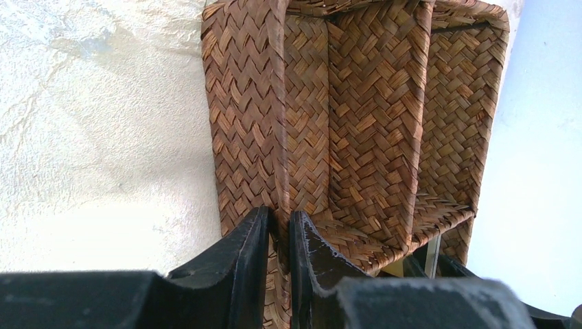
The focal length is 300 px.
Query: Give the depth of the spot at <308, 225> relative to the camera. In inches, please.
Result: ~4.5 in.
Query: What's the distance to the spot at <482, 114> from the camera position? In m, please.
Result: ~0.224 m.
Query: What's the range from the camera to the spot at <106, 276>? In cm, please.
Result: ~3.2 cm.
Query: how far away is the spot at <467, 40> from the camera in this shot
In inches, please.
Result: ~8.7 in.
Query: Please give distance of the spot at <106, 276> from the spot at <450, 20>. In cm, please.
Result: ~25.6 cm.
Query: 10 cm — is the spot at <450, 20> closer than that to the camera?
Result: No.
